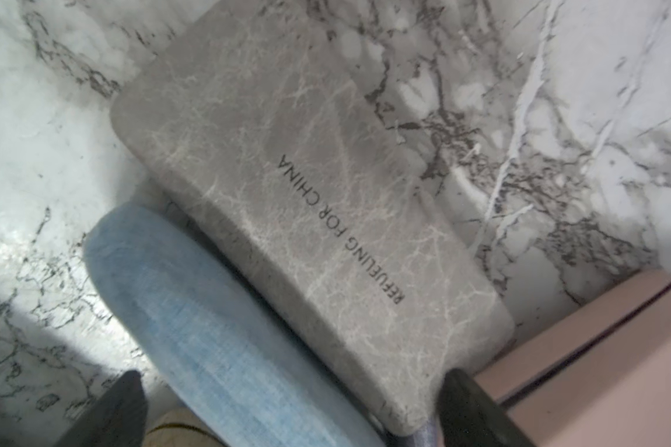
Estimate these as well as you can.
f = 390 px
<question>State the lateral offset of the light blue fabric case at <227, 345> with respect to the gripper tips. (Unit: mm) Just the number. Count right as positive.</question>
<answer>-15</answer>
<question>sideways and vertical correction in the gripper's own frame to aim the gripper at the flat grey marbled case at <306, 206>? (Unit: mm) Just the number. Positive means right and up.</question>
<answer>8, 20</answer>
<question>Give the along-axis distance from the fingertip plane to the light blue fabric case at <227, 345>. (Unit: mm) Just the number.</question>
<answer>11</answer>
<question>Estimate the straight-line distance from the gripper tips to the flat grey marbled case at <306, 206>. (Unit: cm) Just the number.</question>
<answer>5.0</answer>
